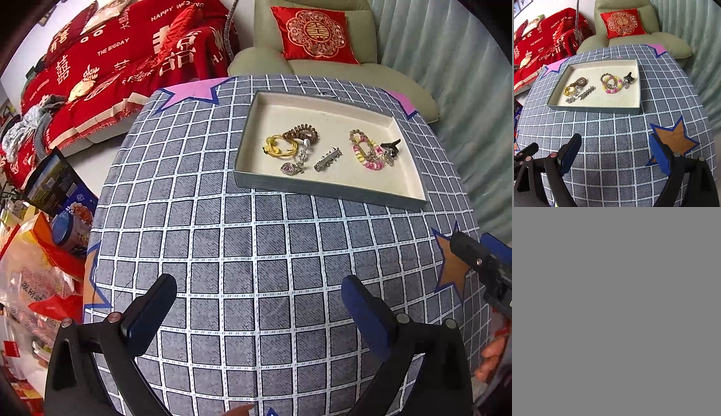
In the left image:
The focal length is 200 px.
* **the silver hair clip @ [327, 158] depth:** 271 millimetres
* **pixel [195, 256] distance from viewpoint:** 226 millimetres
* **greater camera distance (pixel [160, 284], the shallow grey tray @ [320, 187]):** the shallow grey tray @ [320, 187]
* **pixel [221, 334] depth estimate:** 188 millimetres
